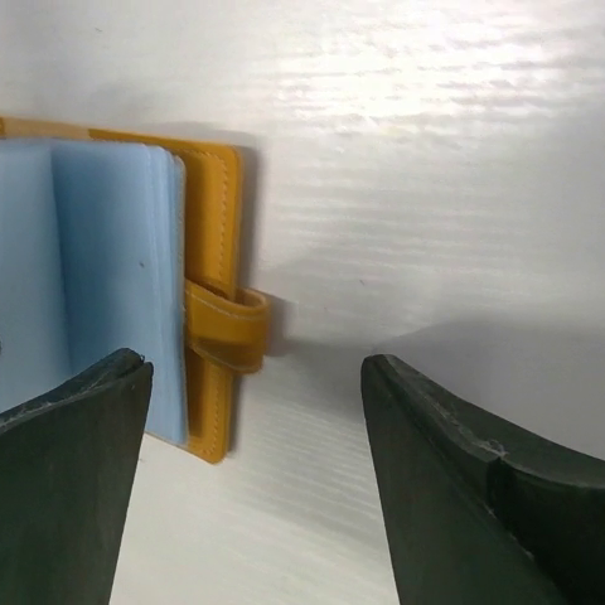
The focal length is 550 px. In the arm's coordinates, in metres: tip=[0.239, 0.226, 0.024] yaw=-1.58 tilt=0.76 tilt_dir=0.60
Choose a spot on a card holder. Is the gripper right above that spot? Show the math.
Card holder: pixel (226, 309)
Where the gripper would land: (288, 344)
Error right in the image ~ -0.014 m
Error up in the image ~ 0.012 m
Image right, in the arm's axes = (cos(yaw), sin(yaw)) = (cos(-1.58), sin(-1.58)) = (-0.009, -1.000)
Image up, in the arm's axes = (-sin(yaw), cos(yaw)) = (1.000, -0.009)
Move = error right * image right + error up * image up = -0.014 * (-0.009, -1.000) + 0.012 * (1.000, -0.009) = (0.012, 0.014) m
New position = tip + move = (0.239, 0.226) + (0.012, 0.014) = (0.251, 0.240) m
Length of the move = sqrt(0.012**2 + 0.014**2) = 0.018 m
Lined up (within 0.02 m)? 0.018 < 0.02, so yes
